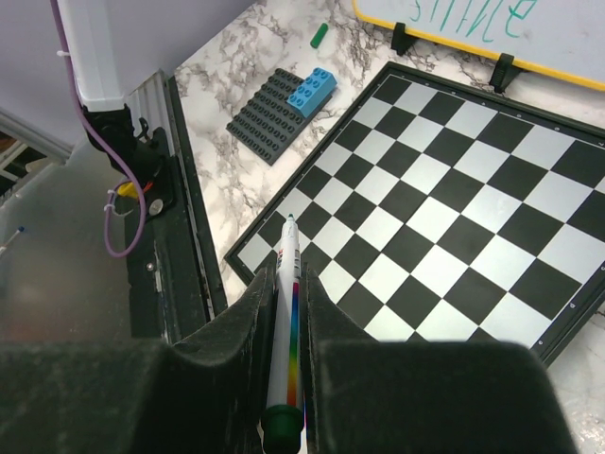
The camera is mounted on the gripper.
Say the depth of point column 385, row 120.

Maybe 0.420 metres.

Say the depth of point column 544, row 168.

Maybe 0.315 metres.

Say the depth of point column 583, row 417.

Maybe 0.257 metres.

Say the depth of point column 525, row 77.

Maybe 0.381 metres.

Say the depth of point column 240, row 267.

Maybe 0.436 metres.

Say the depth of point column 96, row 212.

Maybe 0.686 metres.

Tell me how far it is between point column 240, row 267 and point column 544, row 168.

About 0.321 metres.

